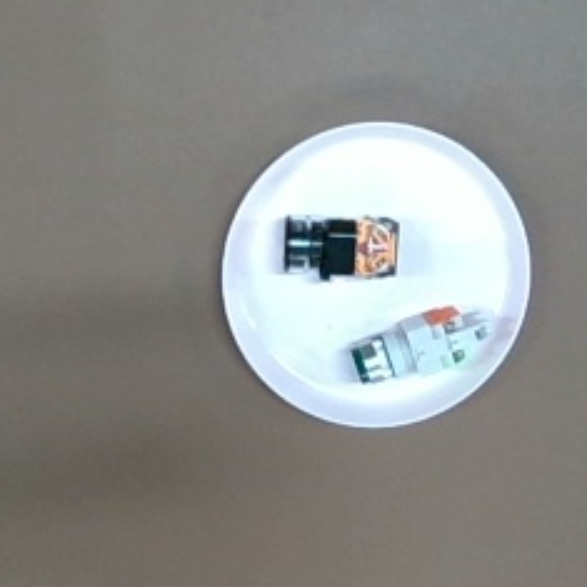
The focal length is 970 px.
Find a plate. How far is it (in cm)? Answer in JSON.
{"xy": [403, 171], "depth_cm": 58.3}
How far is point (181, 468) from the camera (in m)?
0.63
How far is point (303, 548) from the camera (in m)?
0.63
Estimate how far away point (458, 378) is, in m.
0.59
